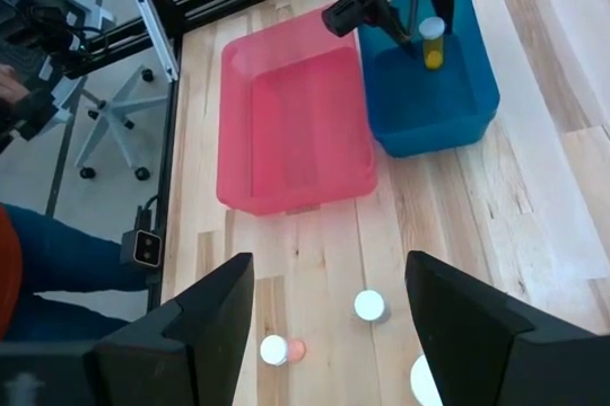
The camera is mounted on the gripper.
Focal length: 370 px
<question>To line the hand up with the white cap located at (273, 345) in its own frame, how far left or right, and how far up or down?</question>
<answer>left 2.7 centimeters and down 19.1 centimeters</answer>
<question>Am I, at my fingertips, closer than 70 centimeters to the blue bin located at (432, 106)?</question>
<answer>yep</answer>
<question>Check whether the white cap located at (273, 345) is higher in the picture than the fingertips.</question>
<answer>nope</answer>
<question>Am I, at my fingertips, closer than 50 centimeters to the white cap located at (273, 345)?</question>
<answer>yep</answer>
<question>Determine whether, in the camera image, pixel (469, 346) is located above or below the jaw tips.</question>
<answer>below</answer>
